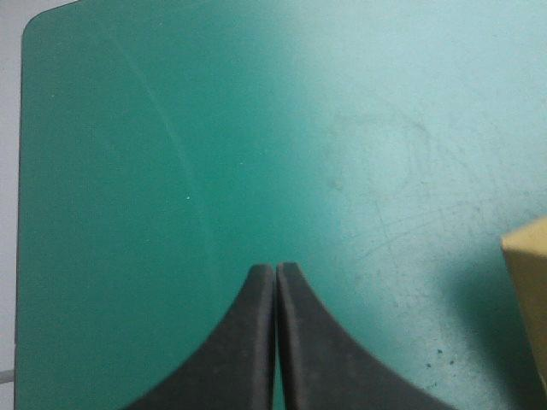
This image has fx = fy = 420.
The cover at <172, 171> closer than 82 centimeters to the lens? Yes
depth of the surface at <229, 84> Looks like 43.4 centimeters.
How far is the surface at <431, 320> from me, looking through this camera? The surface at <431, 320> sits about 32.9 centimeters away.
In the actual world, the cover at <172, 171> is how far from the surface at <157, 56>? The distance is about 13.8 centimeters.
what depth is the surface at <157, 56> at The depth is 46.5 centimeters.
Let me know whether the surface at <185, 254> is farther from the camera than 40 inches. No
